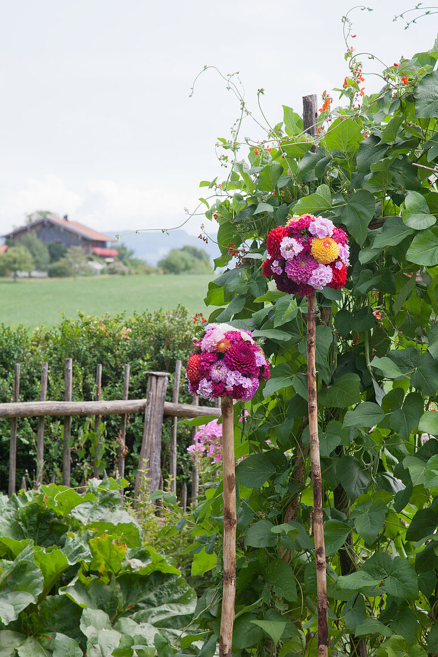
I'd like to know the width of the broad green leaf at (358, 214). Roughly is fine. The broad green leaf at (358, 214): about 0.1 meters.
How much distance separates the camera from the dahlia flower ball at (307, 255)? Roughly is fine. Its depth is about 1.9 meters.
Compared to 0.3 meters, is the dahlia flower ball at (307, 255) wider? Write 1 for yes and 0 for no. 0
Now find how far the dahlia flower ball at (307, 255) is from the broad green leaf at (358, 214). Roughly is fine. About 0.2 meters, straight-line.
